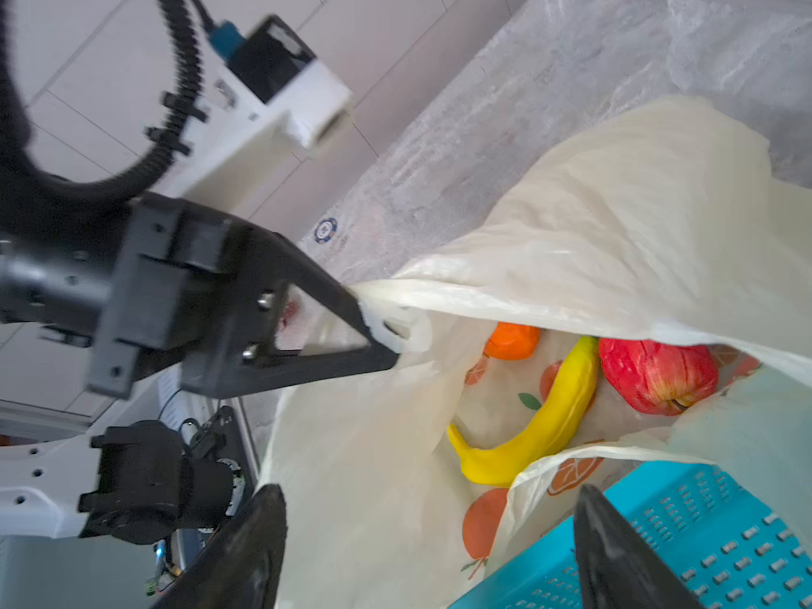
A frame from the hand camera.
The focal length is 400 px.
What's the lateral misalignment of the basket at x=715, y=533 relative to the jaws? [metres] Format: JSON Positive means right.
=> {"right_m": 0.185}
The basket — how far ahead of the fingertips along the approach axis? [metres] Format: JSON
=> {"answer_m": 0.094}
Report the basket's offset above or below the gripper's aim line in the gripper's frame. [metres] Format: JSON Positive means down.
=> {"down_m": 0.164}
